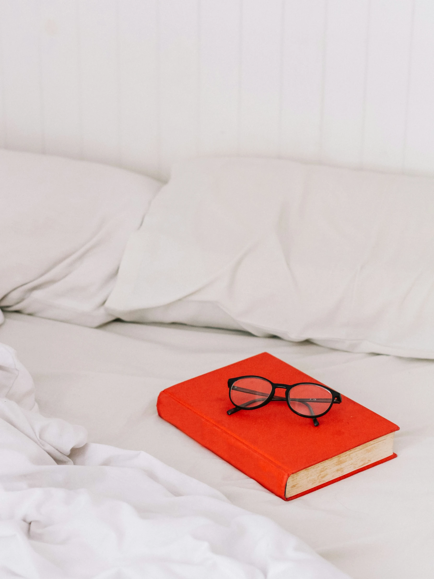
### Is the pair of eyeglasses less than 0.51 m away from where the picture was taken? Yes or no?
no

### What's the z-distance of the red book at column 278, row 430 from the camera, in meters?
~1.117 m

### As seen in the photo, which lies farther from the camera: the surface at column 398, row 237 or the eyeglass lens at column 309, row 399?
the surface at column 398, row 237

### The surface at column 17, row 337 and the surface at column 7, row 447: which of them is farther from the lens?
the surface at column 17, row 337

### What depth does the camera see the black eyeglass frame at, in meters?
~1.158 m

